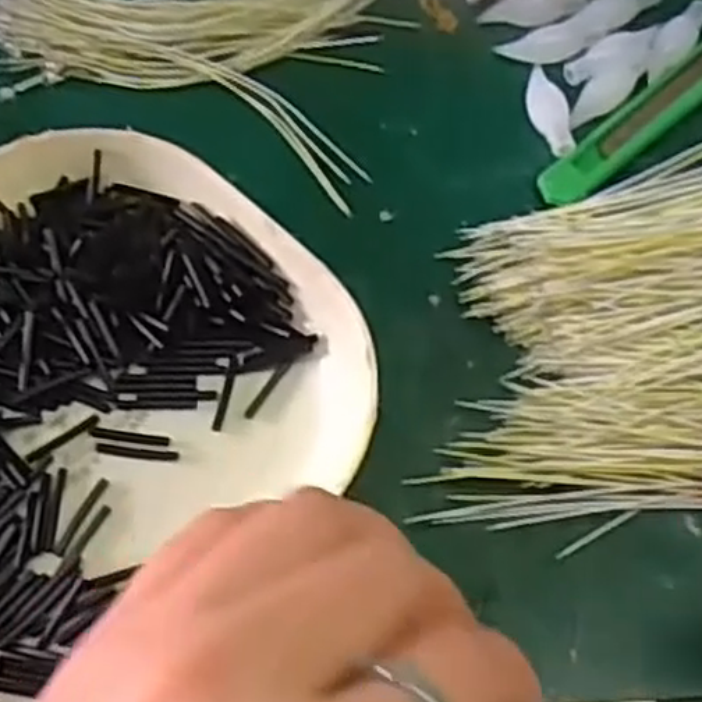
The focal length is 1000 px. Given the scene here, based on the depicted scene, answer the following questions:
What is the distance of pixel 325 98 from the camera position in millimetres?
295

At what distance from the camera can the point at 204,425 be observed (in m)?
0.248

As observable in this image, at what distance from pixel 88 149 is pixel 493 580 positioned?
0.515 ft

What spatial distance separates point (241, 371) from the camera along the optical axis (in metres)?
0.253

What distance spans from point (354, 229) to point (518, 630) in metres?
0.116

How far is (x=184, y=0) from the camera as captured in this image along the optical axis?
12.16 inches

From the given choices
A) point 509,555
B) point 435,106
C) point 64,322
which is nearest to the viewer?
point 509,555

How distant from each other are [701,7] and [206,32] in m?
0.148

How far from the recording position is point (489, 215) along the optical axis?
27.4 centimetres

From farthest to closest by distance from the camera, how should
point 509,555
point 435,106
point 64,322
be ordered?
point 435,106 > point 64,322 > point 509,555

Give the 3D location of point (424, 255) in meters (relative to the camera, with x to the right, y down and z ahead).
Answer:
(0.020, -0.026, 0.270)

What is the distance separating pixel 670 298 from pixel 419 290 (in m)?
0.064

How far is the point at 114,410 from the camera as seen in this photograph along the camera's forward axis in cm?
25.0

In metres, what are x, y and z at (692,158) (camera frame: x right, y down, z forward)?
(0.095, -0.054, 0.276)

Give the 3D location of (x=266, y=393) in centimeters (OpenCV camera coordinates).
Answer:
(-2.1, 1.1, 25.1)

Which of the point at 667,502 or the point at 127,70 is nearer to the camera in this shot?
the point at 667,502

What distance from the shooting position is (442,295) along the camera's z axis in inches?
10.36

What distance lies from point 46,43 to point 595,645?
0.769 ft

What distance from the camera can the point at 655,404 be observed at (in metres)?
0.235

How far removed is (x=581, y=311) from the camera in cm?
24.4

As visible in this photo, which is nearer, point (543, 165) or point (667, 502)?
point (667, 502)

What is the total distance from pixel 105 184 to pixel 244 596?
0.157 meters

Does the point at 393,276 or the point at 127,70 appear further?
the point at 127,70
